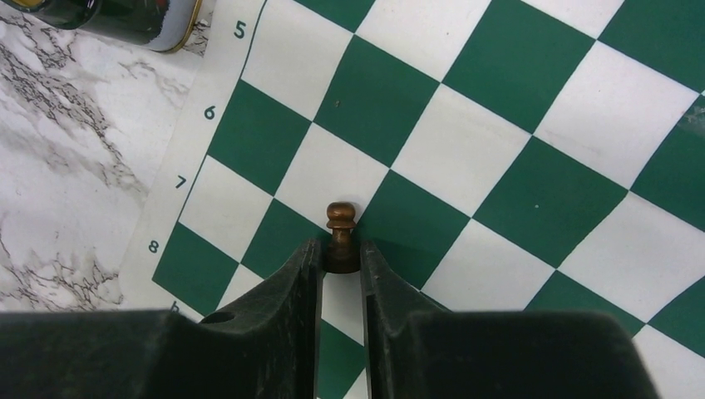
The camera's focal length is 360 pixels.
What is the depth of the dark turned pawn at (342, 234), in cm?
14.7
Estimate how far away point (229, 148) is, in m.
0.159
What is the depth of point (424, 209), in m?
0.144
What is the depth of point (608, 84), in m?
0.121
